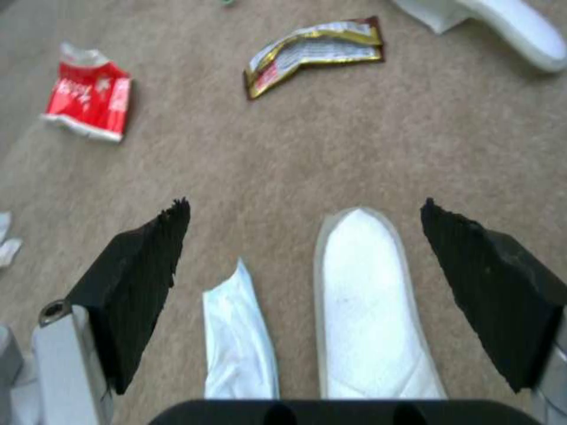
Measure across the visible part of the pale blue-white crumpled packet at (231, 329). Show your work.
Physical size ≈ 5.6 cm
Edges: (204, 330), (267, 329)
Size in the image = √((267 − 204)² + (330 − 329)²) = 63 px
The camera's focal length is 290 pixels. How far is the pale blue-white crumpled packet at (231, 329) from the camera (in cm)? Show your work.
Depth = focal length × physical size ÷ size in the image = 290 × 5.6 ÷ 63 = 25.8 cm
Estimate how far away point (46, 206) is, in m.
0.360
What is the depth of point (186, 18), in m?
0.462
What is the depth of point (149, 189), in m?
0.344
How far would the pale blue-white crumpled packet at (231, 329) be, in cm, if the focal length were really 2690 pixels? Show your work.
Depth = focal length × physical size ÷ size in the image = 2690 × 5.6 ÷ 63 = 239.1 cm
